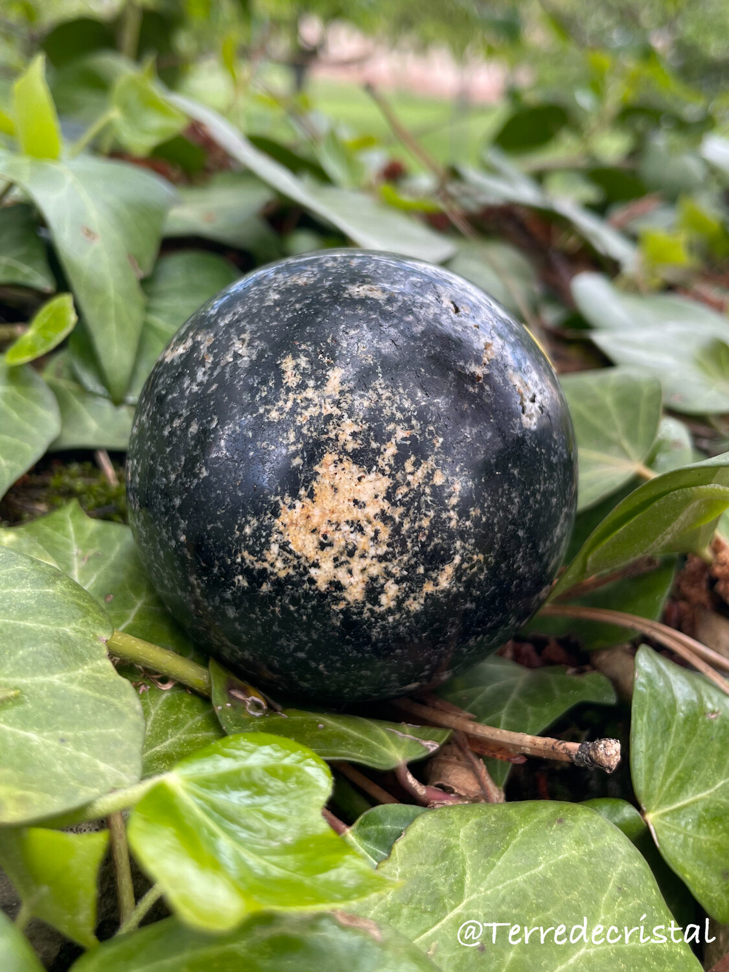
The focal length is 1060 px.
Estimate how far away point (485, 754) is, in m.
0.16
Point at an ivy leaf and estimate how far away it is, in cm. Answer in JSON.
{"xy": [328, 197], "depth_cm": 25.6}
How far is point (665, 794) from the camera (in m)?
0.15
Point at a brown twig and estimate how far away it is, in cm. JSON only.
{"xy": [523, 740], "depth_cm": 15.2}
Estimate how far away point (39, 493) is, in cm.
19.5
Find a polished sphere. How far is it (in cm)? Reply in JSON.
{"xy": [350, 475], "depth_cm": 13.7}
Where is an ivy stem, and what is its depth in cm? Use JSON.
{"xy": [122, 865], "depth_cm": 13.1}
